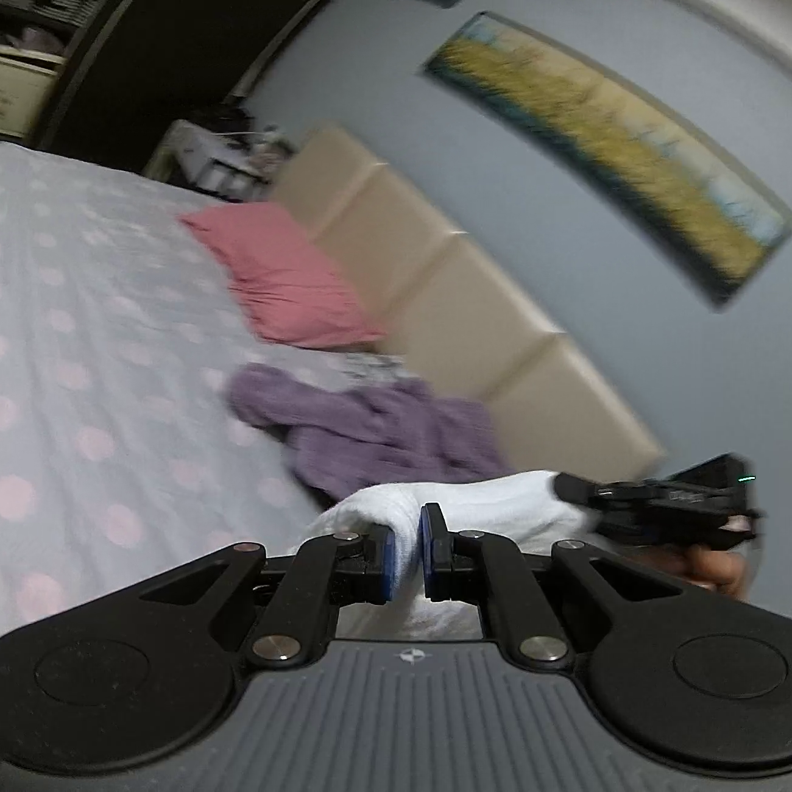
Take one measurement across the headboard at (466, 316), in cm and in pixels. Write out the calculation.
Actual span ≈ 43.4 cm
Edges: (413, 370), (508, 274)
Span in the image = √((508 - 413)² + (370 - 274)²) = 135 px
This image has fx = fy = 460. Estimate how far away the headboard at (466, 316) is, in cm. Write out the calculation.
Depth = focal length × actual span / span in the image = 460 × 43.4 / 135 = 147.9 cm
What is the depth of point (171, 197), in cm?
138.2
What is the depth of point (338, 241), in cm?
164.0
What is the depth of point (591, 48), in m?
1.202
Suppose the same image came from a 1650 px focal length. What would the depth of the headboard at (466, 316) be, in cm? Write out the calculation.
Depth = focal length × actual span / span in the image = 1650 × 43.4 / 135 = 530.4 cm
